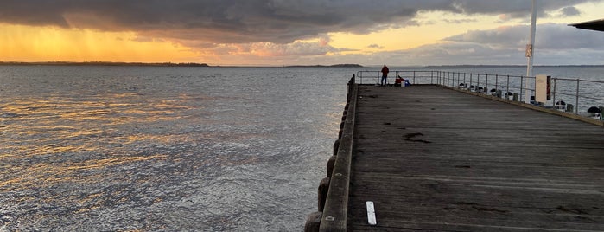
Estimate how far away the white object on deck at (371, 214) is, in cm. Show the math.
Opposite edges: (369, 200), (372, 225)
Physical size ~ 24.0 cm
Apparent size = sqrt((372 - 369)**2 + (225 - 200)**2) = 25 px
Focal length ~ 390 px
Distance from the camera = focal length * physical size / apparent size = 390 * 24.0 / 25 = 374.4 cm
